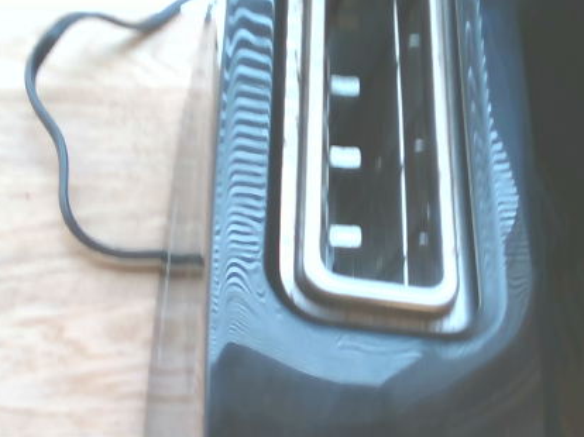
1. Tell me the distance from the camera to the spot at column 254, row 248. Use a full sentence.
From the viewpoint of this photo, the spot at column 254, row 248 is 19.0 cm away.
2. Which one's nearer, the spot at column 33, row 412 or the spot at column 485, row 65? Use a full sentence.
Looking at the spot at column 33, row 412 and the spot at column 485, row 65, what sits nearer the lens is the spot at column 485, row 65.
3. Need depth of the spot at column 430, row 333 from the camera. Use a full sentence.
As far as I can tell, the spot at column 430, row 333 is 19.1 cm from the camera.
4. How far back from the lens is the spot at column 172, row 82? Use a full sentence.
From where the picture was taken, the spot at column 172, row 82 is about 38.3 cm away.
